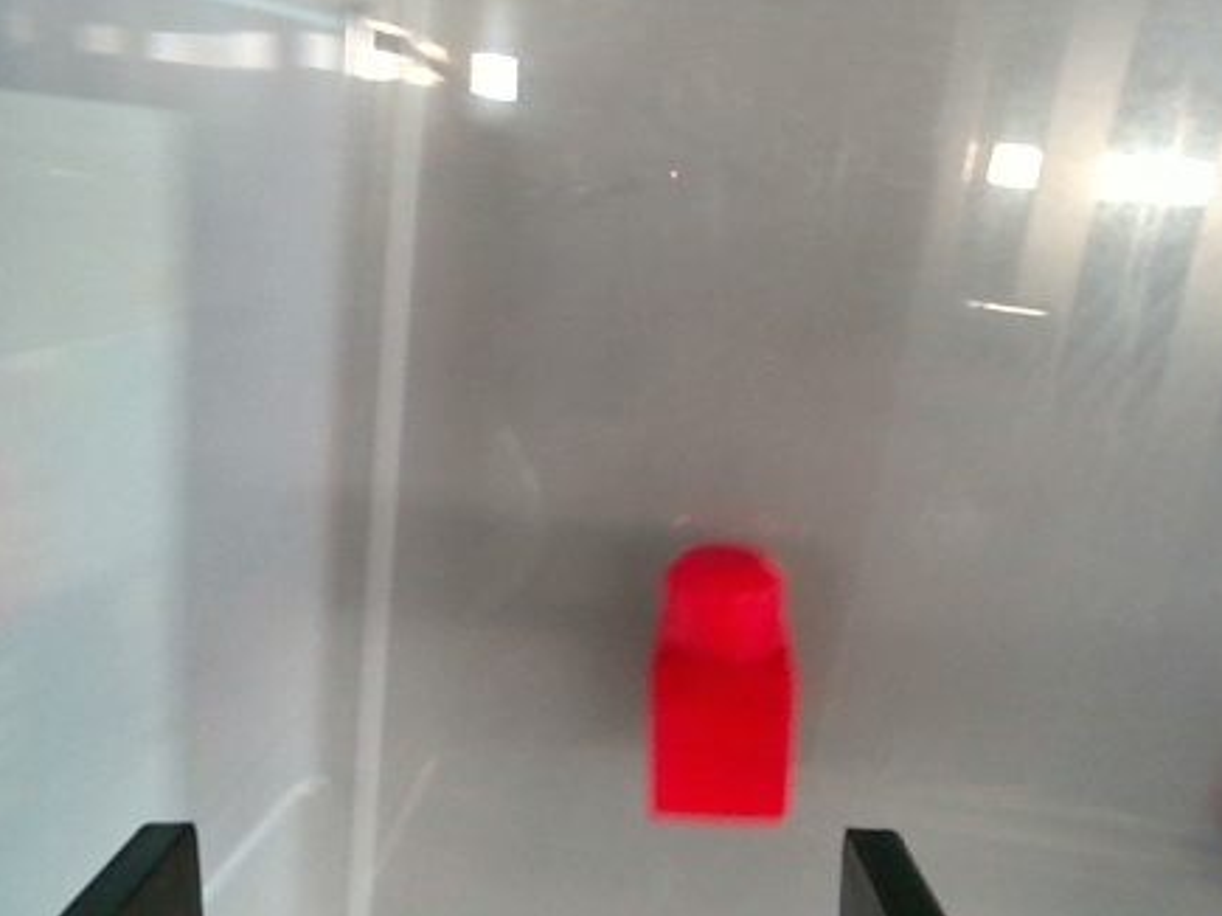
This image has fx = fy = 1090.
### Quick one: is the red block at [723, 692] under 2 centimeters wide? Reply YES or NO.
NO

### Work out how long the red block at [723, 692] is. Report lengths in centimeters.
Approx. 6.1 centimeters

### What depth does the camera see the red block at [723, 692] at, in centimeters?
Approx. 23.0 centimeters

